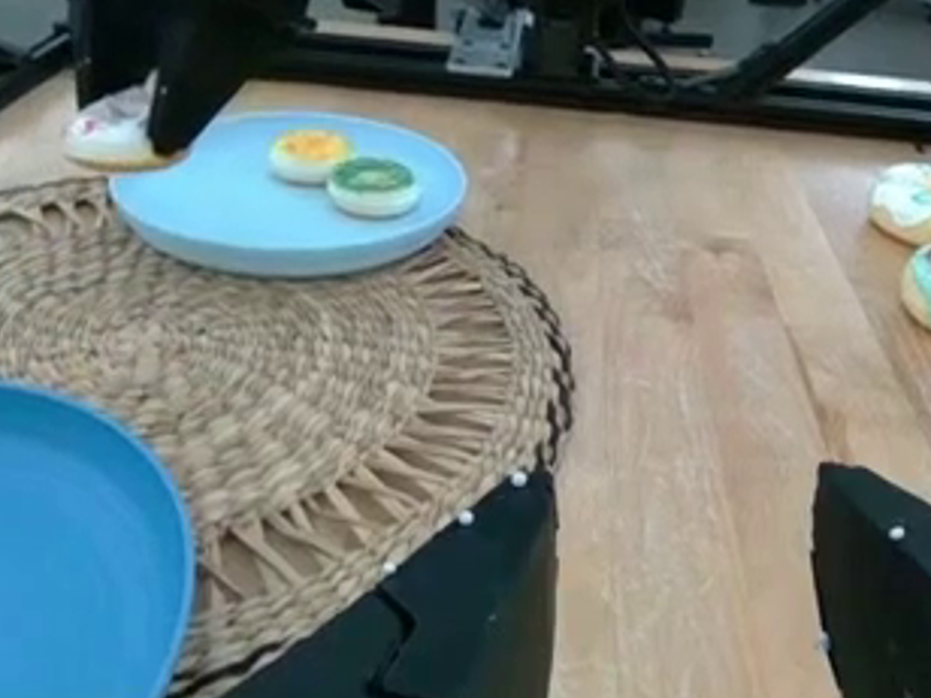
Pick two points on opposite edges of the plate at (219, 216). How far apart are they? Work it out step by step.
Real size ≈ 17.8 cm
Opposite edges: (113, 194), (463, 194)
Size in pixels = 463 − 113 = 350 px
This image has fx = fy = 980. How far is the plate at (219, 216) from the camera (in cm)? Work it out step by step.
Distance from the camera = focal length × real size ÷ size in pixels = 980 × 17.8 ÷ 350 = 49.8 cm
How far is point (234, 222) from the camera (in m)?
0.507
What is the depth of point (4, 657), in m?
0.266
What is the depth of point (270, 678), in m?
0.062
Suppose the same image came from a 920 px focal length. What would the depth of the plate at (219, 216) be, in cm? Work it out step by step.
Distance from the camera = focal length × real size ÷ size in pixels = 920 × 17.8 ÷ 350 = 46.8 cm
